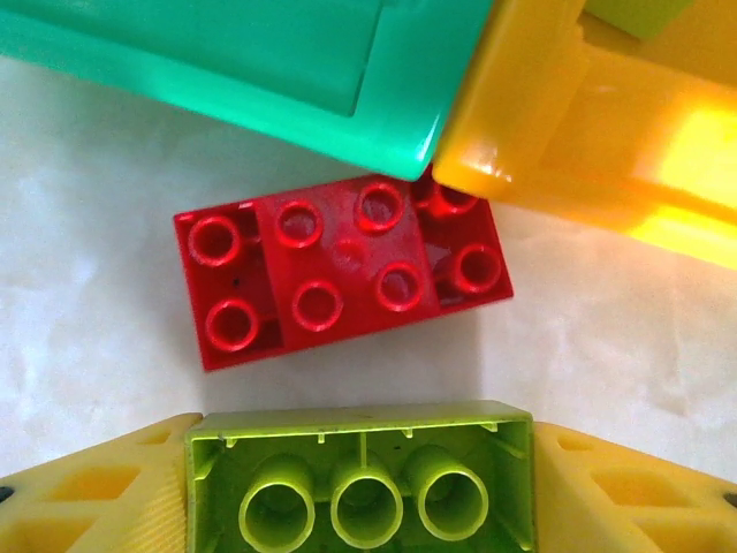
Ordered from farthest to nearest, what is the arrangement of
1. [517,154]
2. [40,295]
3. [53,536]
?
[40,295], [517,154], [53,536]

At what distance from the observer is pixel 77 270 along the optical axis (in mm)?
103

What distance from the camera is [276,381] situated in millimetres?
104

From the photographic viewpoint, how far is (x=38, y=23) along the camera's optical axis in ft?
0.246

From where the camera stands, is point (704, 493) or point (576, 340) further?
point (576, 340)

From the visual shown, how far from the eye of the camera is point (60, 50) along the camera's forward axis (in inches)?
3.03

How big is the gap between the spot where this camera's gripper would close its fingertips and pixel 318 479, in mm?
11

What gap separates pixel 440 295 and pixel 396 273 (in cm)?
1.0

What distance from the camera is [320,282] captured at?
0.085m

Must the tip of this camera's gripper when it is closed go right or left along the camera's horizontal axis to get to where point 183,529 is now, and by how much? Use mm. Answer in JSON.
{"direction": "left", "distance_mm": 32}

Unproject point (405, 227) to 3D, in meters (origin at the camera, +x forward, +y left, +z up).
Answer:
(0.091, -0.009, 0.010)

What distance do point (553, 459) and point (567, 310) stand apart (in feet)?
0.153

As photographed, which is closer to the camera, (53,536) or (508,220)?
(53,536)

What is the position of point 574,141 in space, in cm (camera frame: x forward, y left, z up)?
(7.9, -3.7, 2.4)

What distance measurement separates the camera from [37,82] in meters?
0.107

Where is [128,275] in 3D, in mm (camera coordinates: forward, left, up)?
(104, 54, 1)

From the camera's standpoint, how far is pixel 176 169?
0.108 meters

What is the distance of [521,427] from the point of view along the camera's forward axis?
8.5 cm

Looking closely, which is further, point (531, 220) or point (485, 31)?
point (531, 220)

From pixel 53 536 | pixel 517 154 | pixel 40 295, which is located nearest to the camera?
pixel 53 536

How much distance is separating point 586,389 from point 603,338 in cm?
1.4

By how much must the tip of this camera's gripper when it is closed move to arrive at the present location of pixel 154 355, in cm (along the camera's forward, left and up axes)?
(0.9, 4.8, 1.7)

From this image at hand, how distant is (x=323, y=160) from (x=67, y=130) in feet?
0.199

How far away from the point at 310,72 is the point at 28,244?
7.7 centimetres

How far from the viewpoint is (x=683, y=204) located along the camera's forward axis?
8.3cm

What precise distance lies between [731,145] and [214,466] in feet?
0.360

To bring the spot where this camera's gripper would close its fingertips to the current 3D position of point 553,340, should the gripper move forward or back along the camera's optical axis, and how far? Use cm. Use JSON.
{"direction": "forward", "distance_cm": 1.8}
